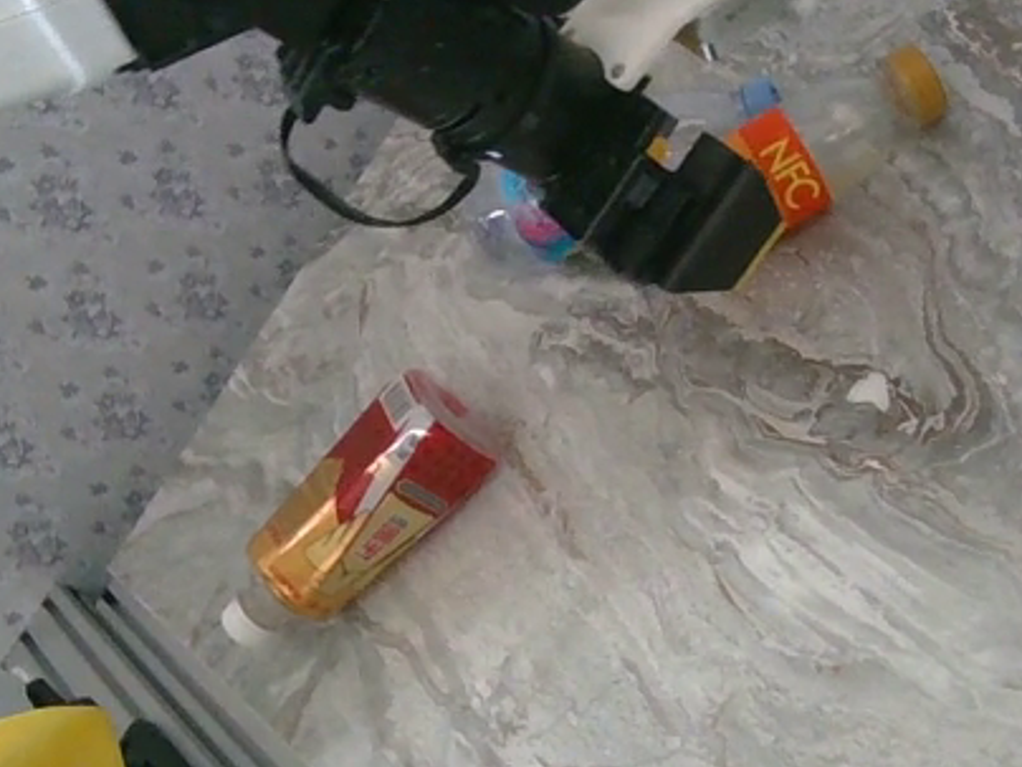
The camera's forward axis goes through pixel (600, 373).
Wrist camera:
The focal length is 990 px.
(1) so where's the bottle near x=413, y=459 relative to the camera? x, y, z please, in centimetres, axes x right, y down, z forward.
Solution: (-9.8, 4.5, 52.0)
